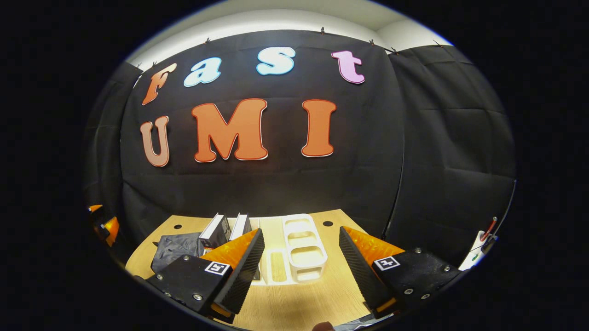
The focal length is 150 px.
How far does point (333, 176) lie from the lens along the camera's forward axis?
2.558 ft

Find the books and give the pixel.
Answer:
(227,227)

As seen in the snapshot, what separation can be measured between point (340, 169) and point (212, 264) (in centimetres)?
77.4

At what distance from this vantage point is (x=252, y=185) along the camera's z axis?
73.1cm

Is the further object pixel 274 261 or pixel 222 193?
pixel 222 193

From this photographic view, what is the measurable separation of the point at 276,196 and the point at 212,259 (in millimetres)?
698

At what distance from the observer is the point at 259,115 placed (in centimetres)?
62.8

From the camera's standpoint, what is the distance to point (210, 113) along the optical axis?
0.583m

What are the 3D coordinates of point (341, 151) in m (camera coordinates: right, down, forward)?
(0.243, -0.104, 0.744)

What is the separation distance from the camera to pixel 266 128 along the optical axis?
65.4cm

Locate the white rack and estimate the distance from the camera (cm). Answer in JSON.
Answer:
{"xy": [301, 250], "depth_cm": 37.2}

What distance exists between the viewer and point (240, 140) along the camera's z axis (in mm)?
647

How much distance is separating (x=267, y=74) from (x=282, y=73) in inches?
3.05

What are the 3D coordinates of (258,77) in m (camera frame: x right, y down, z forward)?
(-0.176, -0.511, 0.572)

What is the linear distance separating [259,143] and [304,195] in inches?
15.21

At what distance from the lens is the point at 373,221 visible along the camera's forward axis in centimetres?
86.4

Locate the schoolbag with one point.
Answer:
[175, 248]

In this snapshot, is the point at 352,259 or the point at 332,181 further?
the point at 332,181

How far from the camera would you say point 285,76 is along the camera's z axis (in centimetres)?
58.9

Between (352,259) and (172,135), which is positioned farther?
(172,135)
